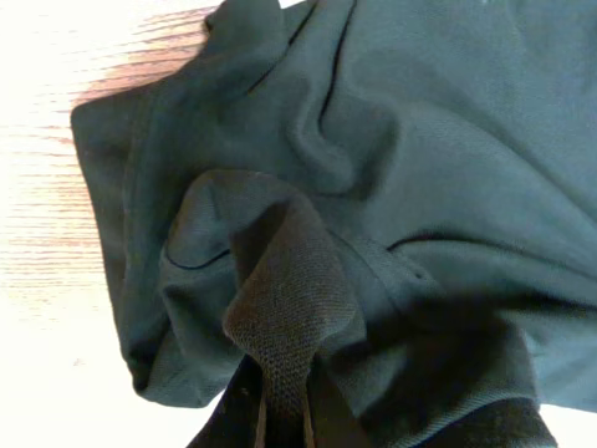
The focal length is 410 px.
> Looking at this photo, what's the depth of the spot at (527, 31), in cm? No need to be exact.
21
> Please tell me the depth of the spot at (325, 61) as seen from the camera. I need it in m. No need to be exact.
0.20
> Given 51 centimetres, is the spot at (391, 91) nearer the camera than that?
Yes.
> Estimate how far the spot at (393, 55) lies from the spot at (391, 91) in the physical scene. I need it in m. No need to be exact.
0.02
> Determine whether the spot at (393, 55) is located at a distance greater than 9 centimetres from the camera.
Yes.
